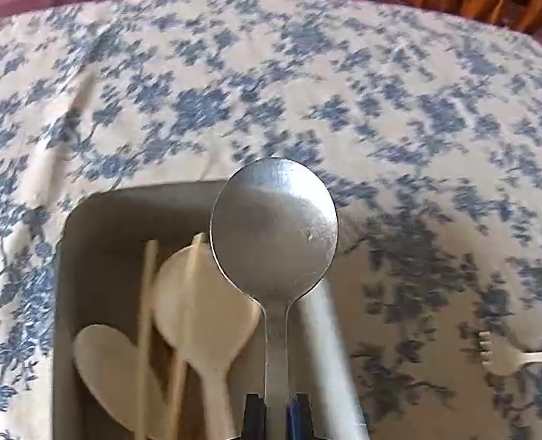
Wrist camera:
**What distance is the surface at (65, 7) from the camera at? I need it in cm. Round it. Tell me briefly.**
The surface at (65, 7) is at a depth of 52 centimeters.

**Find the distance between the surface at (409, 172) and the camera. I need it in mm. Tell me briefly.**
Seen from the camera, the surface at (409, 172) lies at a depth of 350 millimeters.

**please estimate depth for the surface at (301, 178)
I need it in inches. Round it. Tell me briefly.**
From the viewpoint of this photo, the surface at (301, 178) is 6 inches away.

